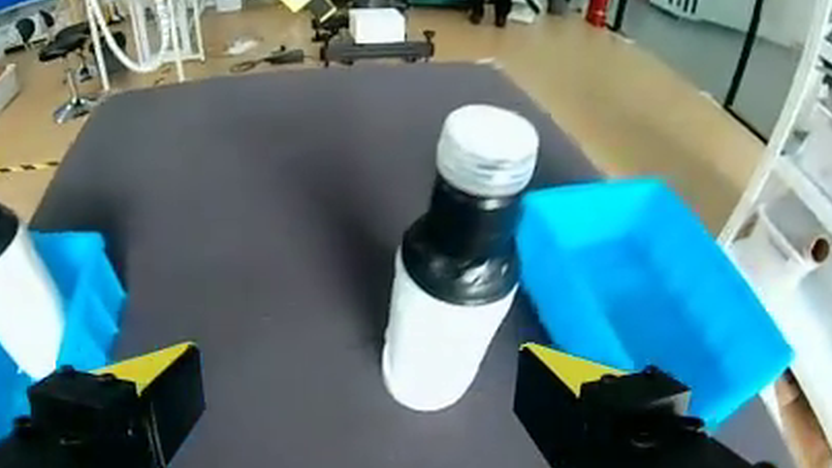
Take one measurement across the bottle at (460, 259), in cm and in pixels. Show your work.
True size ≈ 5.8 cm
Endpoints: (400, 250), (518, 268)
Size in the image = √((518 − 400)² + (268 − 250)²) = 119 px
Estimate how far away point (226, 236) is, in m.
0.388
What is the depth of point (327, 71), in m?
0.669
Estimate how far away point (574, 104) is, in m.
2.318
